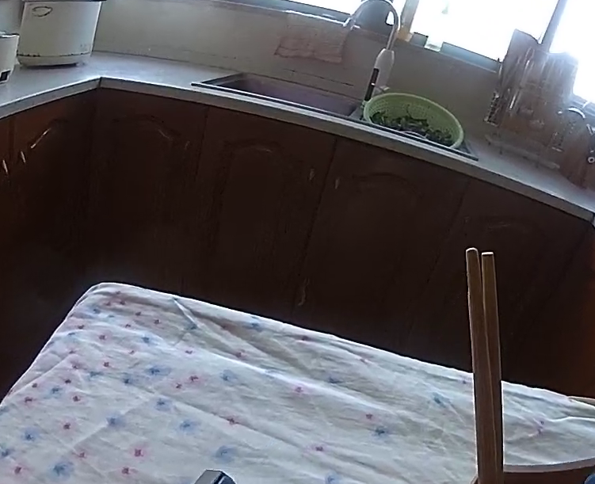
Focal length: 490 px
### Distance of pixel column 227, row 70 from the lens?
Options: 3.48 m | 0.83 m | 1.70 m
1.70 m

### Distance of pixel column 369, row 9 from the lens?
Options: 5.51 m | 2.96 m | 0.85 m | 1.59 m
1.59 m

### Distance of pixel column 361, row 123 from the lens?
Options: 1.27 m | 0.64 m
1.27 m

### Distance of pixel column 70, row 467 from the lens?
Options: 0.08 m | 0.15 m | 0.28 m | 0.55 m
0.28 m

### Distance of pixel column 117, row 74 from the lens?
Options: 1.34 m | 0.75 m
1.34 m

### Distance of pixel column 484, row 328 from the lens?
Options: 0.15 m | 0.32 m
0.15 m

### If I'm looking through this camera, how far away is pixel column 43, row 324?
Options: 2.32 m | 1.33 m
1.33 m

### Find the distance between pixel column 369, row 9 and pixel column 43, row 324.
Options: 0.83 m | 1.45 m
1.45 m

